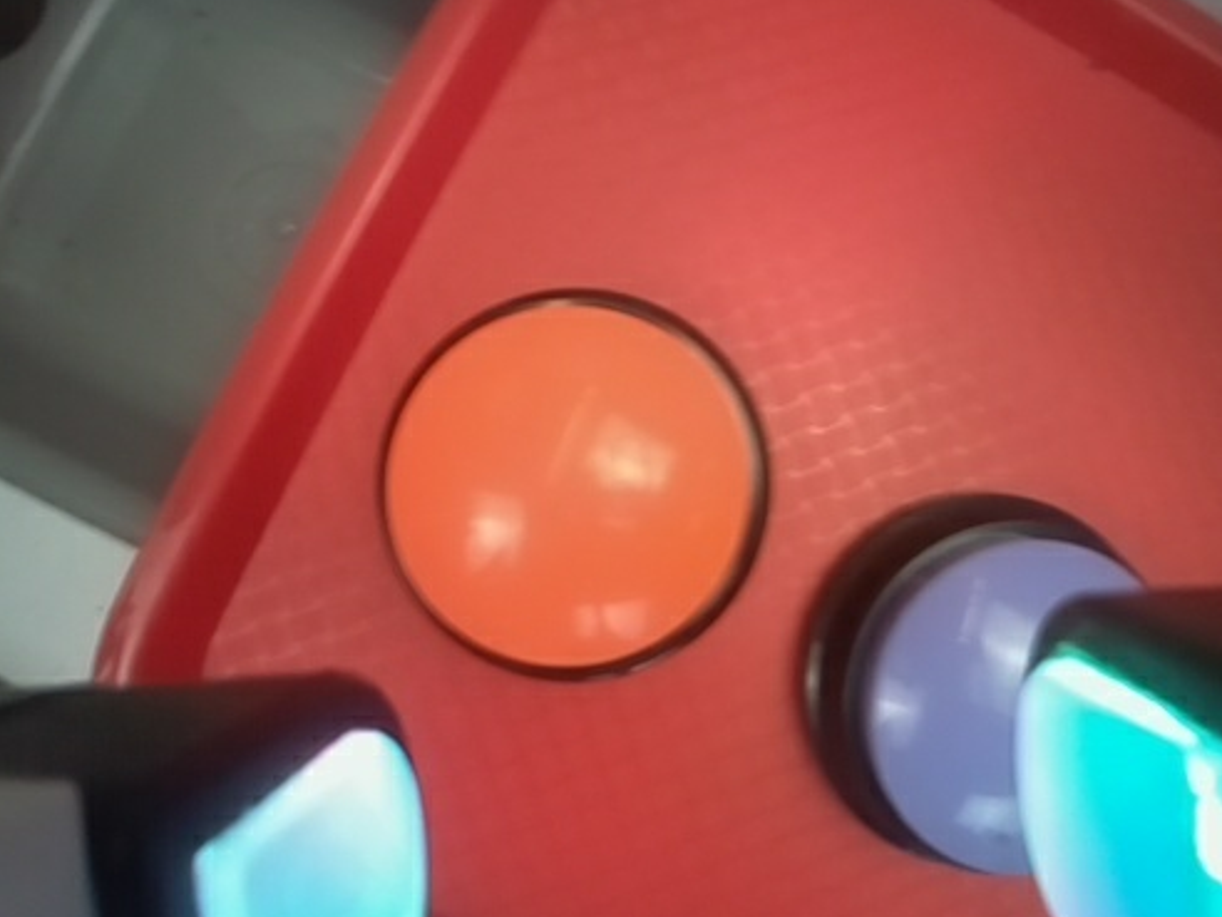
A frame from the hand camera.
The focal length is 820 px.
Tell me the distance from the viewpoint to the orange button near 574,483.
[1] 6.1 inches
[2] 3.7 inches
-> [1] 6.1 inches
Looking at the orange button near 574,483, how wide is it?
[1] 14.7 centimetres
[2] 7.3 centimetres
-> [2] 7.3 centimetres
